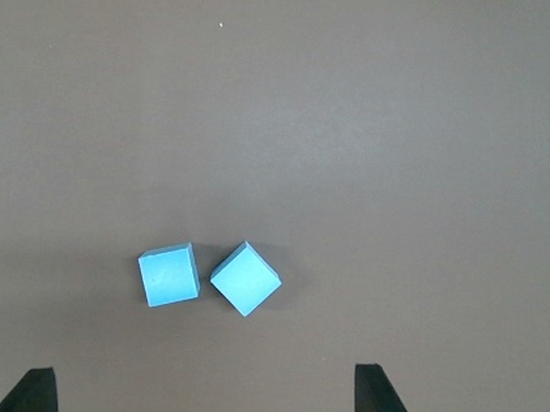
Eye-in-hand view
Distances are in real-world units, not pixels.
What is the direct line distance between point (x=80, y=65) and point (x=490, y=381)? A rough figure will do. 26 inches
Quick one: depth of point (x=386, y=320)? A rough figure will do. 26 inches
Depth to point (x=508, y=157), please. A rough figure will do. 26 inches
